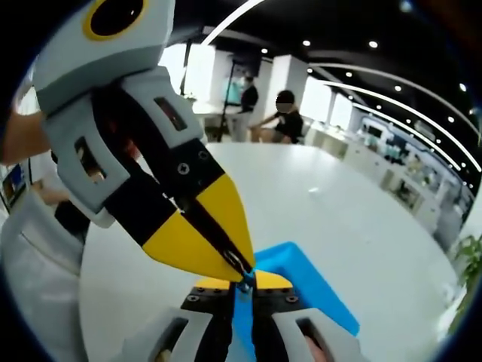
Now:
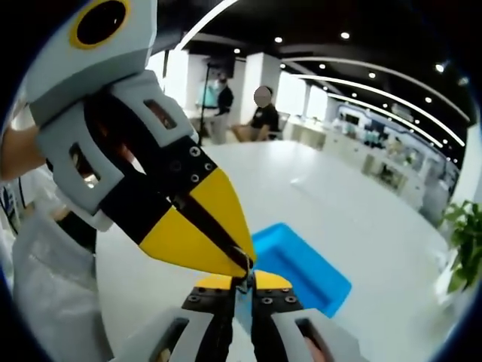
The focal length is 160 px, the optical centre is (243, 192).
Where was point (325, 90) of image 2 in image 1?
[350, 99]
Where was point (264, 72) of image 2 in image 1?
[290, 75]
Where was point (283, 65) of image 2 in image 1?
[310, 70]
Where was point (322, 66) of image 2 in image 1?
[349, 74]
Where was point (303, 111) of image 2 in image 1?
[327, 118]
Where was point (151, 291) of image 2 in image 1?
[133, 293]
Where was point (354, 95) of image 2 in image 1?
[378, 107]
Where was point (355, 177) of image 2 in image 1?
[372, 192]
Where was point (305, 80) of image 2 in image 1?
[331, 87]
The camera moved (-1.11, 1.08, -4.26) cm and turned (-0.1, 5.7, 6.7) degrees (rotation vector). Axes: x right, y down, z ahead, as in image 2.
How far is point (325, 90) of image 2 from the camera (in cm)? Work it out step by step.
Same point in image 1: (350, 99)
Lens distortion: too large to triangulate
Depth by eye ≈ 423.2 cm
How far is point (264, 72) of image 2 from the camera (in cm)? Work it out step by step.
Same point in image 1: (290, 75)
Lens distortion: too large to triangulate
Depth by eye ≈ 306.4 cm
